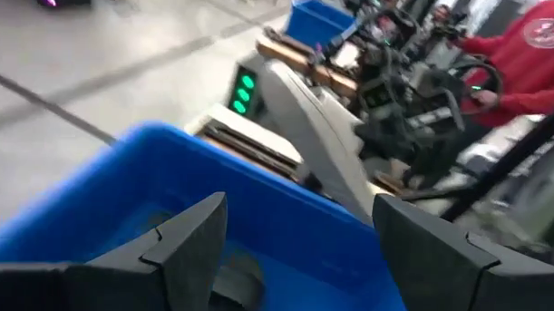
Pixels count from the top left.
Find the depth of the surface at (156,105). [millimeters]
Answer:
~2384 mm.
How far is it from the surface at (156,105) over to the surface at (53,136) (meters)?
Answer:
~0.760 m.
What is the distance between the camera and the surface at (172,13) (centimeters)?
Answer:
~399.2 cm.
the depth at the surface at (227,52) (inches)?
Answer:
~144.4 in.
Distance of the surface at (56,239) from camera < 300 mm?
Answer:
No.
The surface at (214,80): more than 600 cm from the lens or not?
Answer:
No.
